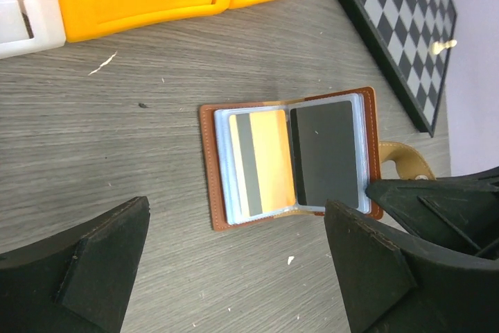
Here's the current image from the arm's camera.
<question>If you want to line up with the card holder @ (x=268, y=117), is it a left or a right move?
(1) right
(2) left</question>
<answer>(1)</answer>
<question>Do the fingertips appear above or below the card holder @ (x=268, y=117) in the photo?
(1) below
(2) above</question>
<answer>(1)</answer>
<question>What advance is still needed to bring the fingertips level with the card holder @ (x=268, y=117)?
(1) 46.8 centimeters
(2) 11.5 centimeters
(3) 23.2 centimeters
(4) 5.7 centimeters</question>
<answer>(2)</answer>
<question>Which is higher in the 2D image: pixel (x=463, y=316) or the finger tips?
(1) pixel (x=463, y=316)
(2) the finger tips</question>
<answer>(2)</answer>
